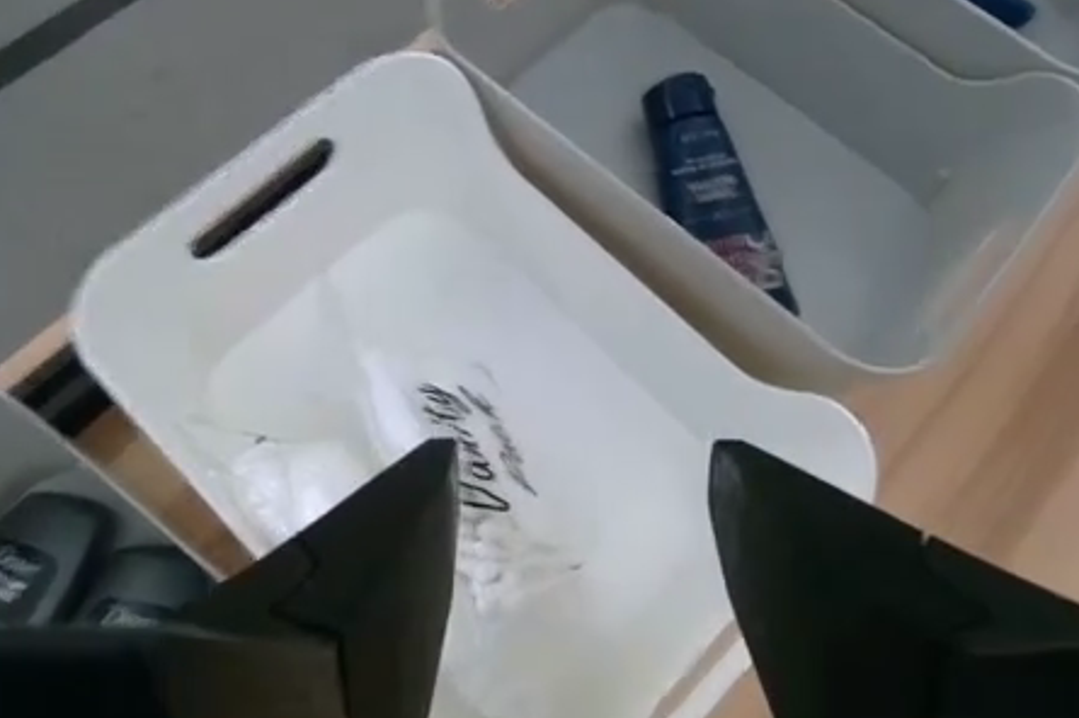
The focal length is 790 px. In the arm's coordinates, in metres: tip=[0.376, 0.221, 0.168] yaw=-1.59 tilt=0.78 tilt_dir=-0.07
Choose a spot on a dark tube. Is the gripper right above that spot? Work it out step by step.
Dark tube: pixel (721, 187)
Going straight down, the gripper lands at: (535, 590)
Gap right in the picture ≈ 0.076 m
Gap up in the picture ≈ 0.154 m
Picture right, in the arm's axes = (cos(yaw), sin(yaw)) = (cos(-1.59), sin(-1.59)) = (-0.019, -1.000)
Picture up, in the arm's axes = (-sin(yaw), cos(yaw)) = (1.000, -0.019)
Move = gap right × picture right + gap up × picture up = 0.076 × (-0.019, -1.000) + 0.154 × (1.000, -0.019) = (0.153, -0.079) m
Goal = tip + move = (0.376, 0.221) + (0.153, -0.079) = (0.529, 0.142) m
Distance to move = √(0.153² + (-0.079)²) = 0.172 m
Lined up (within 0.02 m)? 0.172 ≥ 0.02, so no
